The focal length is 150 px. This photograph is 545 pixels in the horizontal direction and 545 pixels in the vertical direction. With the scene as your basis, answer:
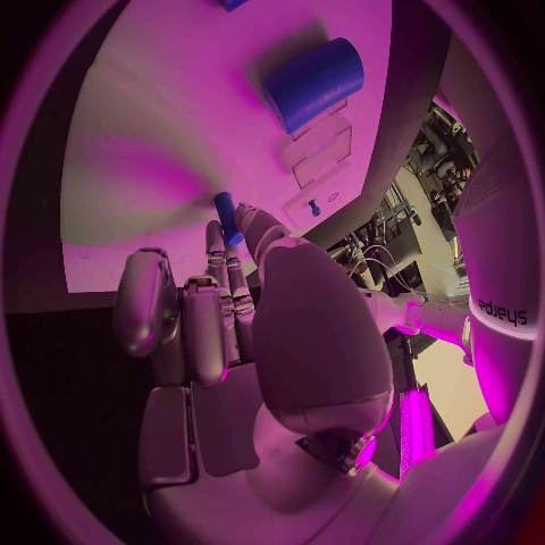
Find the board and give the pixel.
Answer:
(148, 126)

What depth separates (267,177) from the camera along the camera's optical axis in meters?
0.148

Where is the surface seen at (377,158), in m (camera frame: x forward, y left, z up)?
(0.202, -0.195, 0.162)

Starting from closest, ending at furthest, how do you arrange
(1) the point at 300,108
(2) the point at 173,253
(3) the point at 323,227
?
(1) the point at 300,108
(2) the point at 173,253
(3) the point at 323,227

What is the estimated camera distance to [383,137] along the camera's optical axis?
0.515 ft

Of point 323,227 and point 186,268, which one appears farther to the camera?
point 323,227

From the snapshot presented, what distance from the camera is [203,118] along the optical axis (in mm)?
74

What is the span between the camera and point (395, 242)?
1193 millimetres

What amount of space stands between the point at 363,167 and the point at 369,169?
4.0 cm

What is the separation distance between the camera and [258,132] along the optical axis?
0.101 metres

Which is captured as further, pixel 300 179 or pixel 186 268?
pixel 186 268

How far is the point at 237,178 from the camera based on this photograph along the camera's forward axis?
5.21 inches

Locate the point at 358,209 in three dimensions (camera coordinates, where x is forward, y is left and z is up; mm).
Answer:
(406, -276, 154)

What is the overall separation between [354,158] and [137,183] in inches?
9.87

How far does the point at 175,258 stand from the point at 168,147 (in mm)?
134

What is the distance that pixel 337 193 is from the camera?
9.31 inches

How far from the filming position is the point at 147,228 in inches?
4.67

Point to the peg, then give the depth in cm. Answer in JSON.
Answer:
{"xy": [227, 217], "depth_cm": 12.1}
